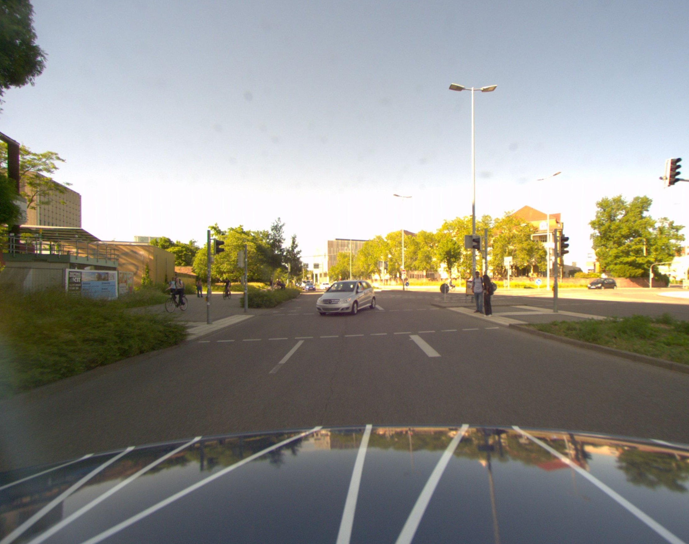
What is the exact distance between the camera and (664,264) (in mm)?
54753

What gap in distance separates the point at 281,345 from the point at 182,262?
86.2 m

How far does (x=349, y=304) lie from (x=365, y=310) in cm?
312

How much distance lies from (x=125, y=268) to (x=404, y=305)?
35587 millimetres

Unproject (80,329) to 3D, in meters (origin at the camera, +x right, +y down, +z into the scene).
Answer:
(-4.92, 1.11, 5.81)

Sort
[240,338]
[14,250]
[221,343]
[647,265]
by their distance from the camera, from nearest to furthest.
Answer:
[221,343] < [240,338] < [14,250] < [647,265]

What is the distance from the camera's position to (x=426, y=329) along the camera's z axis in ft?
29.9

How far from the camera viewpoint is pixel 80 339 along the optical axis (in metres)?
5.37

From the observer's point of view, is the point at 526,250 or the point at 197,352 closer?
the point at 197,352

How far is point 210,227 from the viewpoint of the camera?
53.5 metres

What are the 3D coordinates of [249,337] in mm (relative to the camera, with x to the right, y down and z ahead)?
(-2887, 2051, 9055)

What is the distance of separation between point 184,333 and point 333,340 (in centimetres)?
386

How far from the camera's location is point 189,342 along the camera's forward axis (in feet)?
27.8

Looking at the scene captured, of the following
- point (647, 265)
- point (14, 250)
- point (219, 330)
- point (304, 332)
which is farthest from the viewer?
point (647, 265)

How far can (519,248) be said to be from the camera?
64214 millimetres

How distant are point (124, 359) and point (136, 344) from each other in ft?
1.82

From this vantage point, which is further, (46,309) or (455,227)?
(455,227)

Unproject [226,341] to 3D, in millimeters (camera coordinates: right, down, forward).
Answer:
(-3409, 2059, 8606)

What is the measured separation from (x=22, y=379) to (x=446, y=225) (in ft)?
256

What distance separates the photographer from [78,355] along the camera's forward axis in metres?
5.17

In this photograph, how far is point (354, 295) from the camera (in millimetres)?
13020

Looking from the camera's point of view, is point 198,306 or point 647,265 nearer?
point 198,306

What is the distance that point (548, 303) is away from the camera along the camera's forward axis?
1582cm
